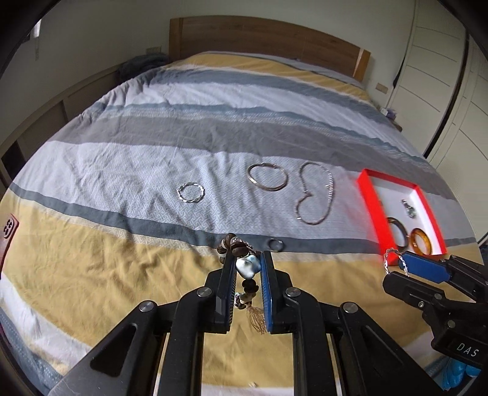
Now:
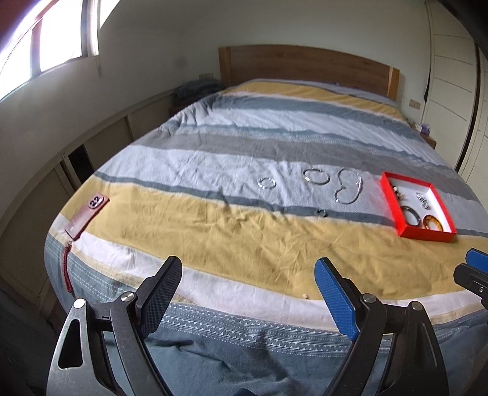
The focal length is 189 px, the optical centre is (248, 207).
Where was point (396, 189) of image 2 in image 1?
[378, 193]
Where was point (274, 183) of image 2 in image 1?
[202, 193]
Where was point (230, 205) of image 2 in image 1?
[134, 236]
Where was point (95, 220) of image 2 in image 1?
[7, 255]
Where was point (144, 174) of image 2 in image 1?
[47, 185]
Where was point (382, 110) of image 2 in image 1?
[347, 90]
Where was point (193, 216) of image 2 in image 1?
[87, 258]
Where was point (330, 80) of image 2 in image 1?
[291, 55]
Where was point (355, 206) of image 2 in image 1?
[327, 228]
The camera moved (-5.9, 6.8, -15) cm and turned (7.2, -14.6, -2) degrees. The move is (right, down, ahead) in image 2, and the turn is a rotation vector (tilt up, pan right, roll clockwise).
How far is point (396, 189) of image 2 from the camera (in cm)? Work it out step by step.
In image 1: (378, 193)
Lens distortion: too large to triangulate
Depth by eye ≈ 40.4 cm
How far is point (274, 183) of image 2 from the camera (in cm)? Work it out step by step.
In image 1: (202, 193)
Lens distortion: small
Corrected for the turn = (202, 193) rotated by (-7.2, 14.6, 2) degrees = (251, 216)
Disparity in y = 216 - 183 = 33 px
Pixels from centre = 216 - 207 = 9 px
Depth = (focal length × move down - pixels from centre × move ahead) / disparity = (189 × 6.8 - 9 × (-15)) / 33 = (1285.2 - (-135)) / 33 = 1420.2 / 33 = 43.0 cm
